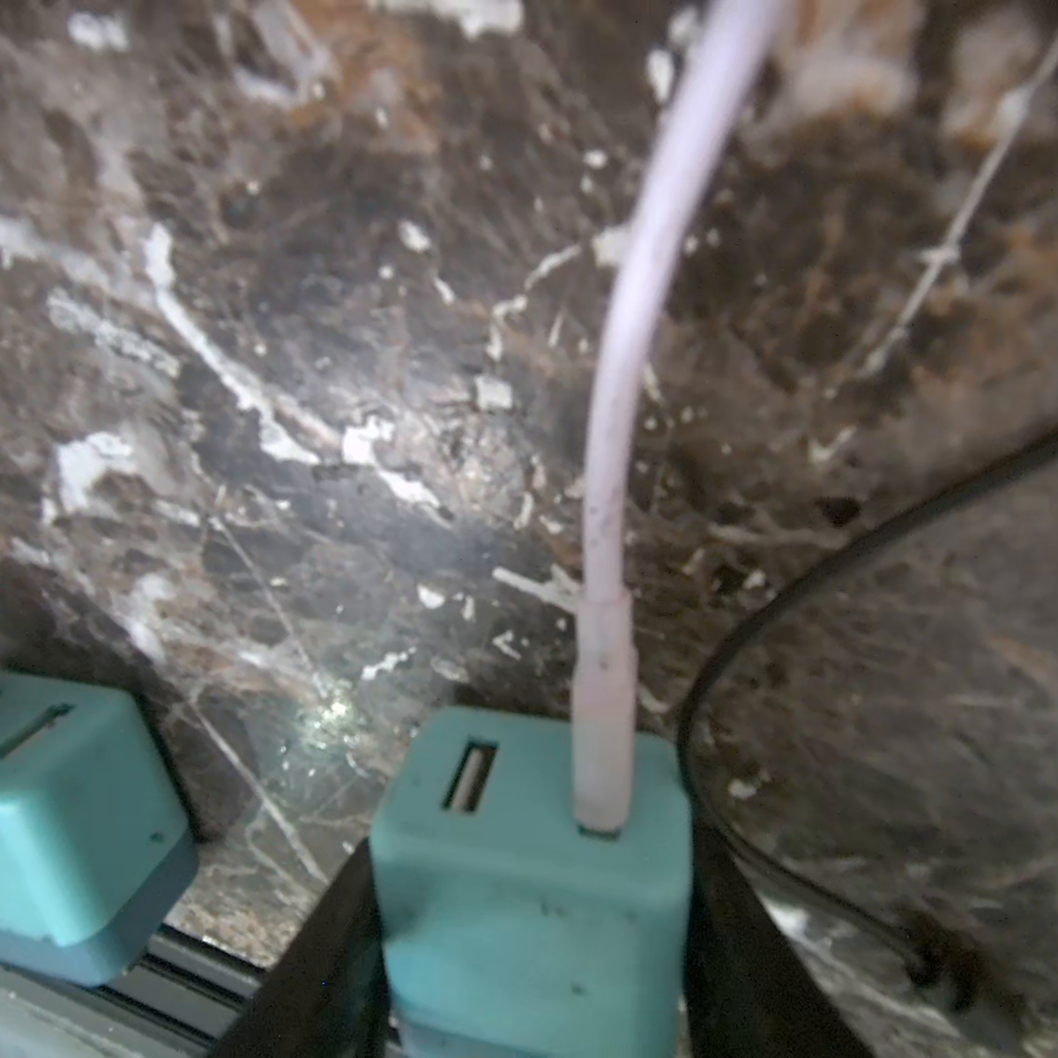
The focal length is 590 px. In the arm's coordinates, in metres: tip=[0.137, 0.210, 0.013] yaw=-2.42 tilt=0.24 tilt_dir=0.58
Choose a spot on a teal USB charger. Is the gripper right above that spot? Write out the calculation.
Teal USB charger: at (532, 917)
Spot straight below the gripper: (541, 863)
Error right in the image: about 0.003 m
Error up in the image: about 0.016 m (measured parallel to the ground, though from here the point appears below the landing spot)
Image right, in the arm's axes = (cos(yaw), sin(yaw)) = (cos(-2.42), sin(-2.42)) = (-0.751, -0.661)
Image up, in the arm's axes = (-sin(yaw), cos(yaw)) = (0.661, -0.751)
Move = error right * image right + error up * image up = 0.003 * (-0.751, -0.661) + 0.016 * (0.661, -0.751) = (0.008, -0.014) m
Goal = tip + move = (0.137, 0.210) + (0.008, -0.014) = (0.145, 0.196) m
Length of the move = sqrt(0.008^2 + (-0.014)^2) = 0.016 m
Lined up (within 0.02 m)? 0.016 < 0.02, so yes
